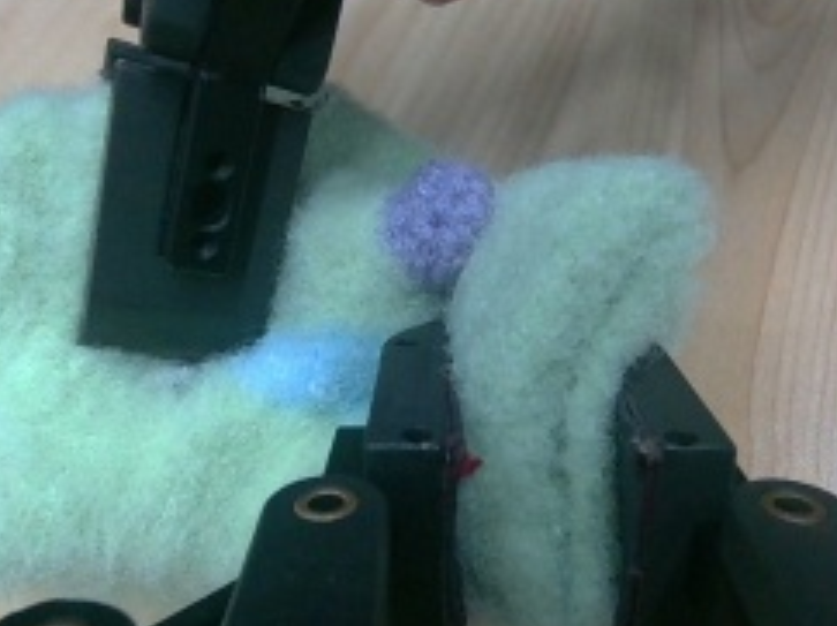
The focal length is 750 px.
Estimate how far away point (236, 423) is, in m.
0.09
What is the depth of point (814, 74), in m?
0.17
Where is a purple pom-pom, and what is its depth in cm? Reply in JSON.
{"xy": [437, 209], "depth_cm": 10.1}
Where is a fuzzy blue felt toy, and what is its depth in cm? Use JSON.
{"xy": [77, 465], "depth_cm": 8.7}
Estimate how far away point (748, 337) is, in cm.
14.5
